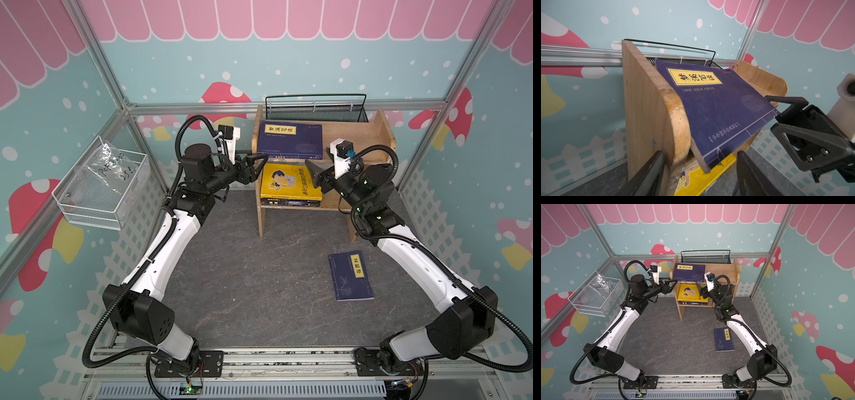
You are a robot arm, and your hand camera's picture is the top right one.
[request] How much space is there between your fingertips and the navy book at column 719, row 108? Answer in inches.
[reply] 2.3 inches
